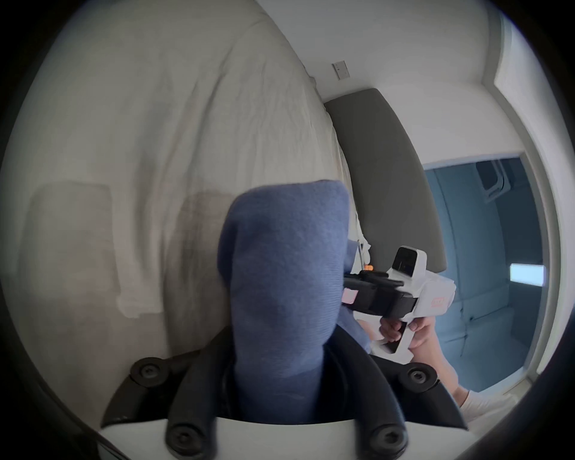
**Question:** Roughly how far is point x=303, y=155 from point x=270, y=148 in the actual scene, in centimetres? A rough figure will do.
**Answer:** Around 11 cm.

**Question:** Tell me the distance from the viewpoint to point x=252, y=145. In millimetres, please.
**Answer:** 126 mm, roughly.

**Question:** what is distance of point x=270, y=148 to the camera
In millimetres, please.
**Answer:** Point x=270, y=148 sits about 153 mm away.

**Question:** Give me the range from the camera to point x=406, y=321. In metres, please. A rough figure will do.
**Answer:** About 0.20 m.

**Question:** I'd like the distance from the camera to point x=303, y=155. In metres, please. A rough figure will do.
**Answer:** Roughly 0.24 m from the viewpoint.

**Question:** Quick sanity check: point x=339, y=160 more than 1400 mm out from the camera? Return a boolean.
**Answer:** False

